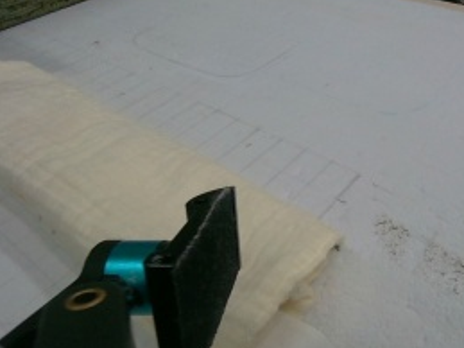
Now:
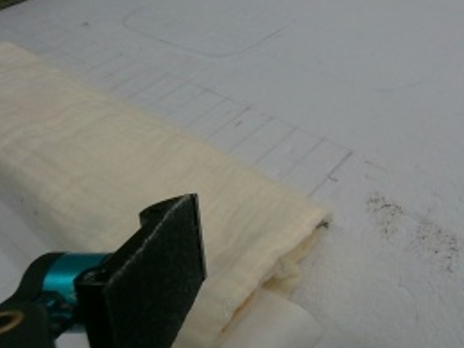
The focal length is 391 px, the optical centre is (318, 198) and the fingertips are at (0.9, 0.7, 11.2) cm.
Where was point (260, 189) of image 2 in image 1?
[275, 212]
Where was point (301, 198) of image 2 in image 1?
[314, 221]
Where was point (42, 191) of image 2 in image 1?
[64, 212]
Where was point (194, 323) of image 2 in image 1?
[219, 346]
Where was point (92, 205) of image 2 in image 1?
[113, 227]
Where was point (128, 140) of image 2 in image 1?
[144, 162]
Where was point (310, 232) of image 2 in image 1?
[325, 256]
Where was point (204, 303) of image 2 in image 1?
[228, 327]
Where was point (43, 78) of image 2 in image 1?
[60, 97]
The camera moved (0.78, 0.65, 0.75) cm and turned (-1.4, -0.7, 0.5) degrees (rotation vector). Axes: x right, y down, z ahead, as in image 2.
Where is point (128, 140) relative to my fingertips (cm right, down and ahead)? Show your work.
Same point in image 1: (144, 162)
Lens distortion: small
Without the rotation = (144, 162) rotated by (1.4, 0.7, -0.5) degrees = (149, 154)
Parallax in x = 149 - 128 = 21 px
Pixels from centre = 149 - 318 = -169 px
Depth = (focal length * move right - pixels from centre * move ahead) / parallax = (391 * 0.78 - (-169) * 0.75) / 21 = (304.98 - (-126.75)) / 21 = 431.73 / 21 = 20.6 cm
Right of the camera = (x - centre x) * depth / focal length = (128 - 318) * 20.6 / 391 = -10.0 cm
Down from the camera = (y - centre y) * depth / focal length = (140 - 198) * 20.6 / 391 = -3.1 cm
Offset = (right, down, depth) - fingertips = (-10.0, -3.1, 20.6) - (0.9, 0.7, 11.2) = (-10.9, -3.8, 9.4) cm
Between the fingers? no
